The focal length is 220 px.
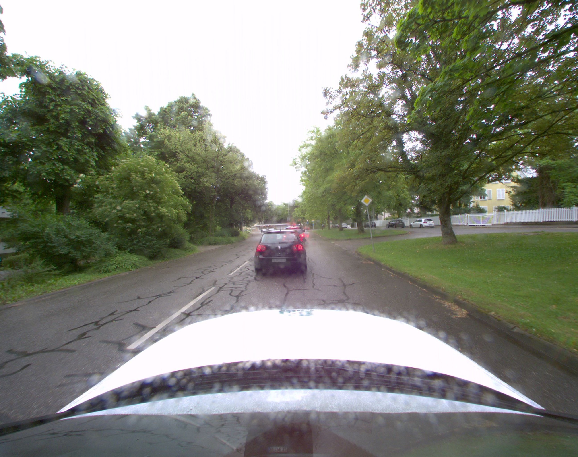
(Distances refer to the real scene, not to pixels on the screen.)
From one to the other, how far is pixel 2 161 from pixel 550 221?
40084 millimetres

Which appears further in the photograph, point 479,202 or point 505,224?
point 479,202

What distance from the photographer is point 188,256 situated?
13812 millimetres

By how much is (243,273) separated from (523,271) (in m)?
7.98

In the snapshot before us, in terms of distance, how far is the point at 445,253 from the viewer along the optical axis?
29.8 ft

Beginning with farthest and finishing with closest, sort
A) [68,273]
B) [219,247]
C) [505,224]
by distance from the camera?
[505,224], [219,247], [68,273]

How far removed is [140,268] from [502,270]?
43.8 ft

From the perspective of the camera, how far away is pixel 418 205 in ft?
138

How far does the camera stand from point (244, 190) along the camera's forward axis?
97.7ft

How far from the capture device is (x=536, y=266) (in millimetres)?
6049

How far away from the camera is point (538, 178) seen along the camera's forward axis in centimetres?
2247

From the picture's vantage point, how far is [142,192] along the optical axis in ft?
35.5

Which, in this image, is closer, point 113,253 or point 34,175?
point 113,253

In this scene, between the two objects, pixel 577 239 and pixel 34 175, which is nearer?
pixel 577 239

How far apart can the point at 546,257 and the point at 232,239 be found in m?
23.6

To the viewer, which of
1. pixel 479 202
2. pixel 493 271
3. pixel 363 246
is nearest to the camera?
pixel 493 271

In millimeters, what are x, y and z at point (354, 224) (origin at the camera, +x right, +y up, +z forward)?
(21932, 871, 77827)

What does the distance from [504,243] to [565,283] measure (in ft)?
22.1

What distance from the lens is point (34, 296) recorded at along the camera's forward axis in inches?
230

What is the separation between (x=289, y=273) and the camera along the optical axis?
6.67 m

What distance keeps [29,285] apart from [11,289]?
1.19 ft

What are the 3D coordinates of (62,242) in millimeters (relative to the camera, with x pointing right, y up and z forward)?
(-8996, -598, 8423)

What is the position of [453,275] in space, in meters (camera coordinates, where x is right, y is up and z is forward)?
(4.20, -1.24, 5.65)
